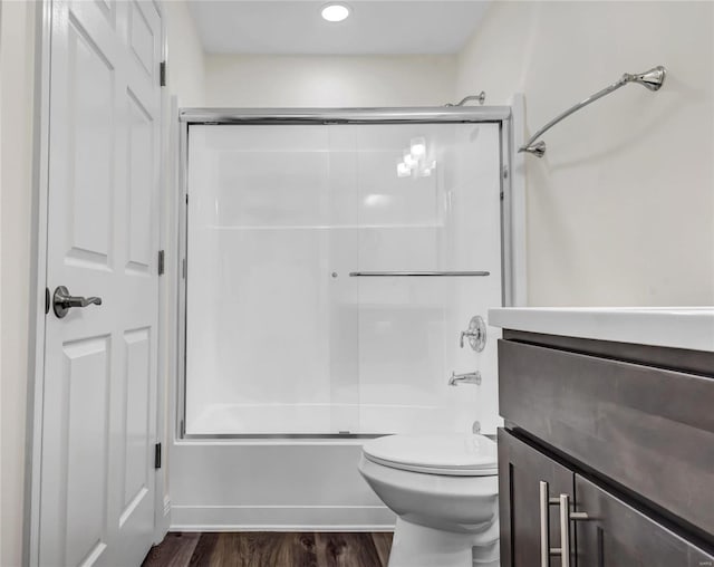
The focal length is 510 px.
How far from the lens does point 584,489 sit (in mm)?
620

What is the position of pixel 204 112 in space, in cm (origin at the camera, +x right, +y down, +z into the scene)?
(-63, -71, 211)

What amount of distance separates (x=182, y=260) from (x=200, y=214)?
21cm

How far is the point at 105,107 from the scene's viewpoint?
4.42 ft

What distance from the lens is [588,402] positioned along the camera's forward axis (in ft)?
2.05

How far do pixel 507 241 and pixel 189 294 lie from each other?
134cm

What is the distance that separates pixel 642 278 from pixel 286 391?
59.0 inches

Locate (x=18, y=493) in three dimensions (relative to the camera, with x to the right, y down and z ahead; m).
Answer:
(-0.64, 0.39, 0.95)

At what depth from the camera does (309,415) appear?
2.15 metres

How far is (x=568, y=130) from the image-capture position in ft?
5.49

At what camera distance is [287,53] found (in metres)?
3.04

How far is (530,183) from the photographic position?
2012 millimetres

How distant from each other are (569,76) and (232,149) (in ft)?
4.45

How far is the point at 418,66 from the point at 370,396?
207 centimetres

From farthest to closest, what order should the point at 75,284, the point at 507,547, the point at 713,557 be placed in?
the point at 75,284, the point at 507,547, the point at 713,557

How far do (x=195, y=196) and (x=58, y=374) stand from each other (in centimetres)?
119

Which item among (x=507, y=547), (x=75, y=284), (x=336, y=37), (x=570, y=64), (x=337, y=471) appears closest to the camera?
(x=507, y=547)

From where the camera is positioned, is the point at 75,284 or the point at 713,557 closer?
the point at 713,557

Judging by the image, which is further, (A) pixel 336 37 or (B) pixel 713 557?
(A) pixel 336 37

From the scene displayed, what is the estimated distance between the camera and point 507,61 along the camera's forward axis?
7.41 ft

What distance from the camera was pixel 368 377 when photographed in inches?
87.3

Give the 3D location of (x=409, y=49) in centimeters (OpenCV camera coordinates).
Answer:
(32, -140, 303)
